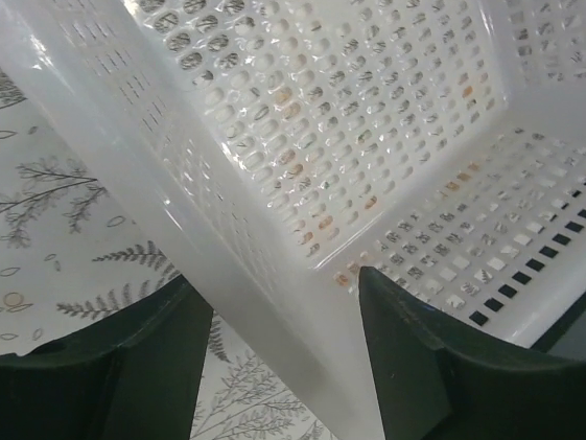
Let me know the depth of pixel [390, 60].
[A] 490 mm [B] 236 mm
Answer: [B]
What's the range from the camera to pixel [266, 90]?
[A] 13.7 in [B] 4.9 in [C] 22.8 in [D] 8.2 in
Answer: [D]
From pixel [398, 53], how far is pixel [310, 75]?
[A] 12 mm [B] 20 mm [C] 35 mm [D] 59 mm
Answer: [D]
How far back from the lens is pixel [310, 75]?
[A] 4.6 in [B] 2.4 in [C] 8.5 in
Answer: [C]
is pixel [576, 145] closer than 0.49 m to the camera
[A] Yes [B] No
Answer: [A]
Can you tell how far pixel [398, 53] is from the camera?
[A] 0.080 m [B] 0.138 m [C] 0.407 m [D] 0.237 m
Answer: [D]
